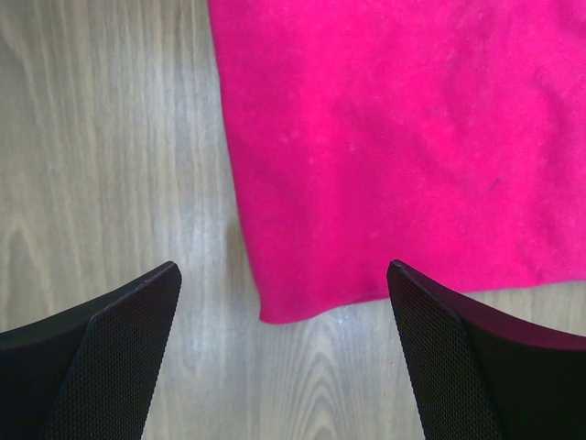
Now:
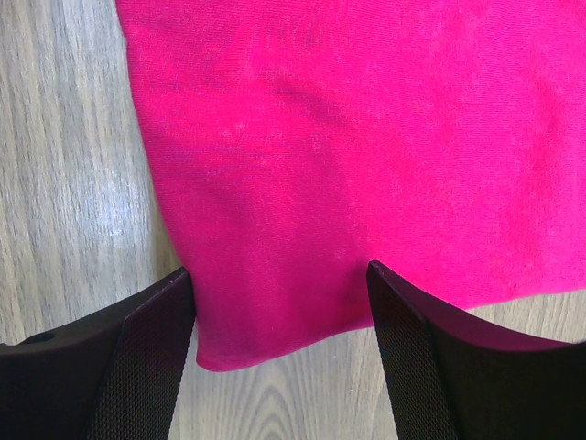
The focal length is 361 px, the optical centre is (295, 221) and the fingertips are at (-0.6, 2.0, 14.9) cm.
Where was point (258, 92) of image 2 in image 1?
[309, 107]
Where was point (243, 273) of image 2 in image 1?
[294, 243]
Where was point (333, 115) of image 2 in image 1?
[366, 123]
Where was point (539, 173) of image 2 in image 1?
[554, 166]
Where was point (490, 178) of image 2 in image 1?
[506, 171]
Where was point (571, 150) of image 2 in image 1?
[581, 145]
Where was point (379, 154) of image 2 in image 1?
[404, 152]
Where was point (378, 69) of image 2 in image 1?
[401, 86]
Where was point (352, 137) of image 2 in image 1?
[381, 140]
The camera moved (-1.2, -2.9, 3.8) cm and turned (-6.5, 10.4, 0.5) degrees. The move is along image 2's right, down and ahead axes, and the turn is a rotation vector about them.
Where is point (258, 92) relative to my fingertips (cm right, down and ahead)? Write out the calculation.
Same point in image 1: (309, 107)
Lens distortion: small
Without the rotation = (309, 107) rotated by (6.5, -10.4, -0.5) degrees = (241, 59)
Parallax in y = 59 - 92 = -33 px
Pixels from centre = 59 - 221 = -162 px
Depth = (focal length * move down - pixels from centre * move ahead) / parallax = (361 * (-2.9) - (-162) * 3.8) / (-33) = (-1046.9 - (-615.6)) / (-33) = -431.3 / (-33) = 13.1 cm
Right of the camera = (x - centre x) * depth / focal length = (258 - 295) * 13.1 / 361 = -1.3 cm
Down from the camera = (y - centre y) * depth / focal length = (92 - 221) * 13.1 / 361 = -4.7 cm
From the fingertips = (right, down, depth) - fingertips = (-1.3, -4.7, 13.1) - (-0.6, 2.0, 14.9) = (-0.7, -6.7, -1.8) cm
Between the fingers? no
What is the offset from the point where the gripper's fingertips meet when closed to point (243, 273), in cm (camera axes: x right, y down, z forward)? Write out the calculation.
Same point in image 1: (294, 243)
Lens distortion: small
Without the rotation = (294, 243) rotated by (6.5, -10.4, -0.5) degrees = (228, 202)
Parallax in y = 202 - 273 = -71 px
Pixels from centre = 202 - 221 = -19 px
Depth = (focal length * move down - pixels from centre * move ahead) / parallax = (361 * (-2.9) - (-19) * 3.8) / (-71) = (-1046.9 - (-72.2)) / (-71) = -974.7 / (-71) = 13.7 cm
Right of the camera = (x - centre x) * depth / focal length = (243 - 295) * 13.7 / 361 = -2.0 cm
Down from the camera = (y - centre y) * depth / focal length = (273 - 221) * 13.7 / 361 = 2.0 cm
From the fingertips = (right, down, depth) - fingertips = (-2.0, 2.0, 13.7) - (-0.6, 2.0, 14.9) = (-1.4, 0.0, -1.2) cm
Between the fingers? yes
